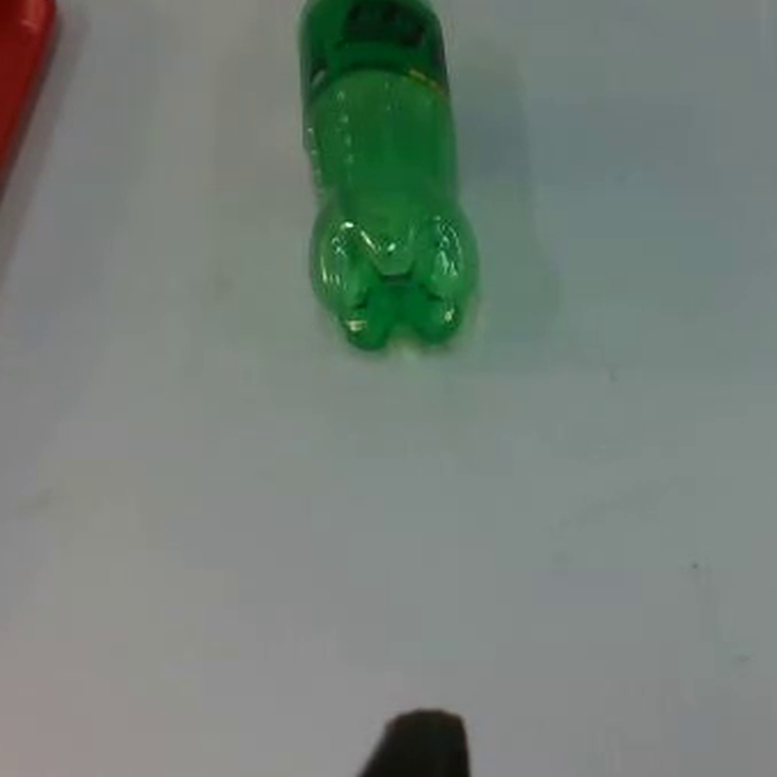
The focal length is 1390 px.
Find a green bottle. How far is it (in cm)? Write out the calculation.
Position in the image: (390, 234)
Edge pixels: (306, 135), (452, 126)
Size in the image = sqrt((452 - 306)^2 + (135 - 126)^2) = 146 px
Real size: about 5.7 cm
Depth = focal length * real size / size in the image = 1390 * 5.7 / 146 = 54.3 cm
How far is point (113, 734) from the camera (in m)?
0.423
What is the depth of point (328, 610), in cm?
44.9
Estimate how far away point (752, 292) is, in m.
0.540
